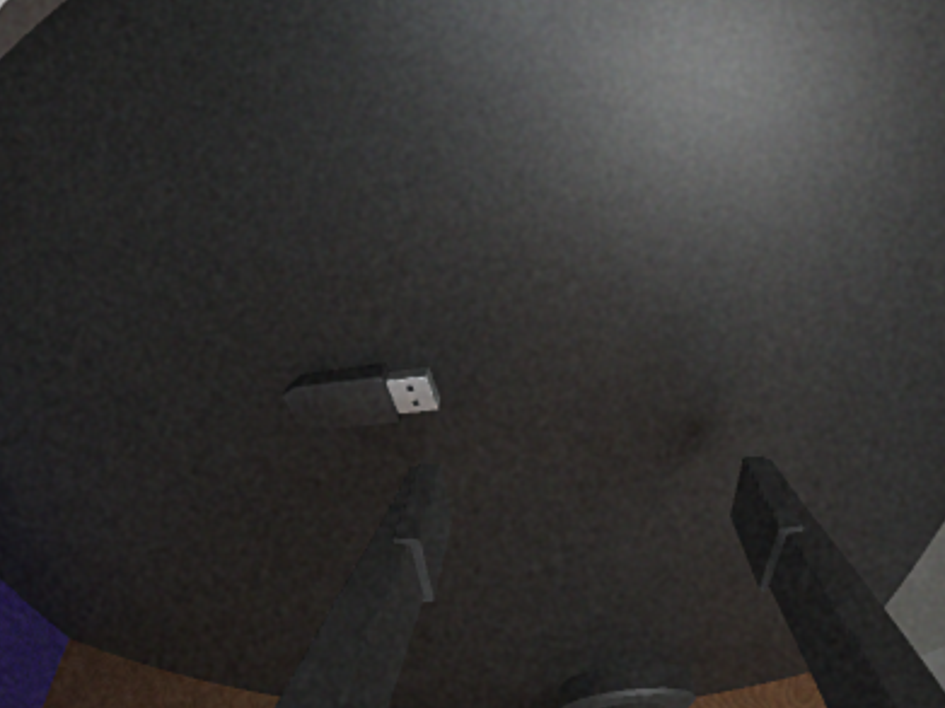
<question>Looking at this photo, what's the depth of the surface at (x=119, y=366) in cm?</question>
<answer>13.9</answer>
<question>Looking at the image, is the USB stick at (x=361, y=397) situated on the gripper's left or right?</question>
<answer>left</answer>
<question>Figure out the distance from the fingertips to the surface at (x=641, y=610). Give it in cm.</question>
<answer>12.9</answer>
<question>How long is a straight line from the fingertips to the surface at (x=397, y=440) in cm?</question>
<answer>6.4</answer>
